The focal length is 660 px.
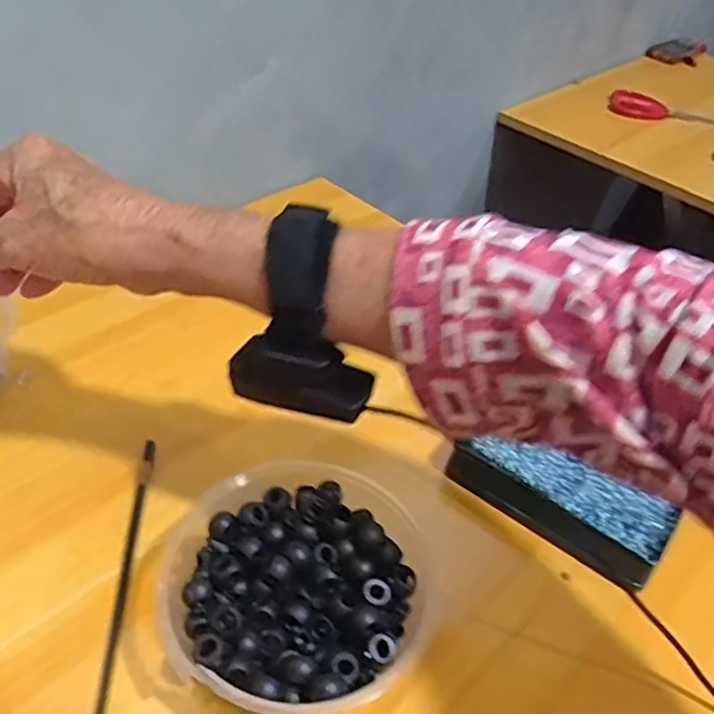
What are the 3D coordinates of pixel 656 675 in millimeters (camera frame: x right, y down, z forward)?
(172, 183, 377)

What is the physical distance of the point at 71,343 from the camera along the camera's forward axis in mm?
529

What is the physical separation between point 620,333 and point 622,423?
0.034m

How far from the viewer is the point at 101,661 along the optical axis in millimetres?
351

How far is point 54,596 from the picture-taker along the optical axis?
0.375 m

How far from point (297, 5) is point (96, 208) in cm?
45.2

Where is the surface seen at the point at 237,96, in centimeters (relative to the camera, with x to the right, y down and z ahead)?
(-11.8, -25.6, 65.2)

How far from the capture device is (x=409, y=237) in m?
0.281

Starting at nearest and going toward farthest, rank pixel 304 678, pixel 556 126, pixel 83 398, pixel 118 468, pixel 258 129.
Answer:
pixel 304 678, pixel 118 468, pixel 83 398, pixel 258 129, pixel 556 126

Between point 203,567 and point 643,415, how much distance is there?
244 mm

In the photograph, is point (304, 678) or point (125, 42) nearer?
point (304, 678)

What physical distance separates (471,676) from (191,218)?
28.9cm

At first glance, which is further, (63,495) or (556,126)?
(556,126)

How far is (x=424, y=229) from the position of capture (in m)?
0.284

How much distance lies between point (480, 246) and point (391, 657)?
210 mm

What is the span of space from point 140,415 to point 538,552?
0.294 meters

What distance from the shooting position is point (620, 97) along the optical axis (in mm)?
1065

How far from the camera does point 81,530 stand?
1.338 feet

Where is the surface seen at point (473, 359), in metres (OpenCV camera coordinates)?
(0.048, 0.001, 0.272)

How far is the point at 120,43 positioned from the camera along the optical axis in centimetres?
54.3

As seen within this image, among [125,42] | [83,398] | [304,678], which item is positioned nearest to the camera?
[304,678]

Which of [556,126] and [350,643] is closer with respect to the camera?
[350,643]

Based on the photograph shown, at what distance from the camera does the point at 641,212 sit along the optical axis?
105.7 cm
